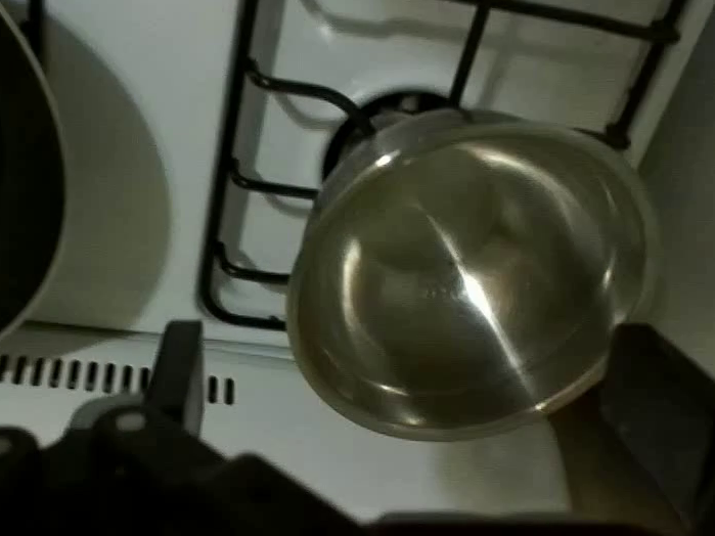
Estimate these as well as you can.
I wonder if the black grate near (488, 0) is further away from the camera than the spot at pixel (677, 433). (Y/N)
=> Y
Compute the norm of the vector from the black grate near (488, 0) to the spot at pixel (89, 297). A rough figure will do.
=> 28 cm
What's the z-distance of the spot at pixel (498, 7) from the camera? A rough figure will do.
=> 39 cm
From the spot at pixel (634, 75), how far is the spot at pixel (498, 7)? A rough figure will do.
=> 9 cm
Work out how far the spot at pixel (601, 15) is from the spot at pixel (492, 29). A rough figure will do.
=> 6 cm
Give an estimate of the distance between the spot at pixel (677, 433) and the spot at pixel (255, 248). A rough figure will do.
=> 34 cm
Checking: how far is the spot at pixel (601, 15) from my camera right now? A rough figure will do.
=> 41 cm
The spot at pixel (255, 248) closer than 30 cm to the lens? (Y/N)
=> N
